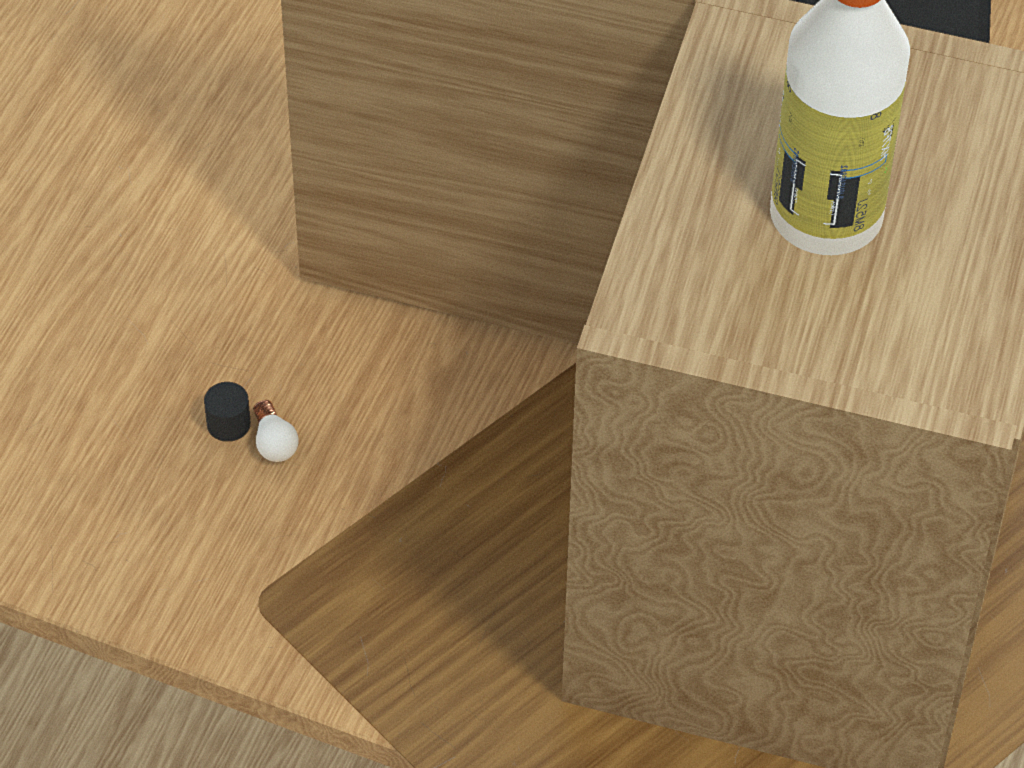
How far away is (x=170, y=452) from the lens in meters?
2.26

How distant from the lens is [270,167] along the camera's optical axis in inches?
94.87

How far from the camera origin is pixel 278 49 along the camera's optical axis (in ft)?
8.13

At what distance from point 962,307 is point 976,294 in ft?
0.04

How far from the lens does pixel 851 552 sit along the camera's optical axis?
191.9 cm

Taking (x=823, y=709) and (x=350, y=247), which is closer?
(x=823, y=709)

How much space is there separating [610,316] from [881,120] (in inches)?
7.40

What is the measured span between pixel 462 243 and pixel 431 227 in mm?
24

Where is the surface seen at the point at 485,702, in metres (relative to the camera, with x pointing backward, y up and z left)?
(-2.146, -0.206, 0.017)

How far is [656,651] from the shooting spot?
2.07 meters

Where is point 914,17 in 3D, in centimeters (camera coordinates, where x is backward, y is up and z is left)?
(-243.9, 26.9, -29.6)

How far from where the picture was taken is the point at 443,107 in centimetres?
214.9

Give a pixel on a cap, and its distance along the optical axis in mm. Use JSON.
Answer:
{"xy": [227, 411], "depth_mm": 2246}

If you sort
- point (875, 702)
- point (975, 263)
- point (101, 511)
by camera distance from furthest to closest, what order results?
point (101, 511) > point (875, 702) > point (975, 263)

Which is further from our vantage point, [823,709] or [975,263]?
[823,709]

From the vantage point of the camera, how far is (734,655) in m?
2.04

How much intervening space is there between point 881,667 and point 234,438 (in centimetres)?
50.5

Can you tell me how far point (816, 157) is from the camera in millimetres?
1812
